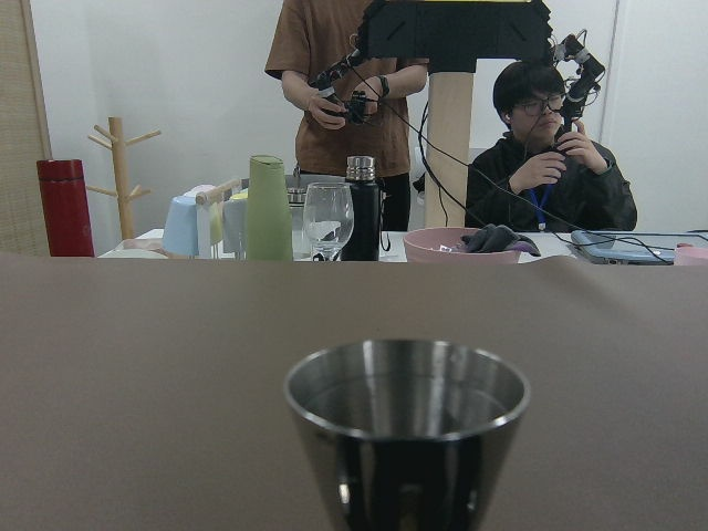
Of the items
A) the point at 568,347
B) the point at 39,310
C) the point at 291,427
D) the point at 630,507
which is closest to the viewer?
the point at 630,507

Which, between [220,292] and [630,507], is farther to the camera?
[220,292]

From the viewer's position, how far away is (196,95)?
7.950 feet

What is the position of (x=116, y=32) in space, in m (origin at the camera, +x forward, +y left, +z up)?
(2.345, 1.088, 1.079)

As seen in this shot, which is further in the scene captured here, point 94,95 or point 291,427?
point 94,95

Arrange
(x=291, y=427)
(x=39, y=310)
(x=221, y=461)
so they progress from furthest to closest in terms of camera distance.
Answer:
1. (x=39, y=310)
2. (x=291, y=427)
3. (x=221, y=461)

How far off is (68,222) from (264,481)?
680 millimetres

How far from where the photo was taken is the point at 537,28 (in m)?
1.161

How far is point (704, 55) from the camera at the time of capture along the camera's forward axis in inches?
96.43

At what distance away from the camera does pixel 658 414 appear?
0.339 metres

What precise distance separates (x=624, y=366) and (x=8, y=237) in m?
1.730

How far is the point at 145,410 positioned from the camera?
0.339 metres

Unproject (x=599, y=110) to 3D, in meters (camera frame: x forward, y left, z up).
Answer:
(2.522, -1.199, 0.778)

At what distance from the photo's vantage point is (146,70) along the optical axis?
7.854 feet

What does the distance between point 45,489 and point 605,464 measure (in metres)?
0.303

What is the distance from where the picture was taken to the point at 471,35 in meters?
1.163

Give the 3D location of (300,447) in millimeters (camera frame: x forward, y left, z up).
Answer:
(302, 32, -105)

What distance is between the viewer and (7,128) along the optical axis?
5.055 ft

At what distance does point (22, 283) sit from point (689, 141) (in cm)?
291.4

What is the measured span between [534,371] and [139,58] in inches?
98.98

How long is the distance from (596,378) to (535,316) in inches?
4.86

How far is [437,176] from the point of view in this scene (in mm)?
1251

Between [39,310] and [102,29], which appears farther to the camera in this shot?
[102,29]
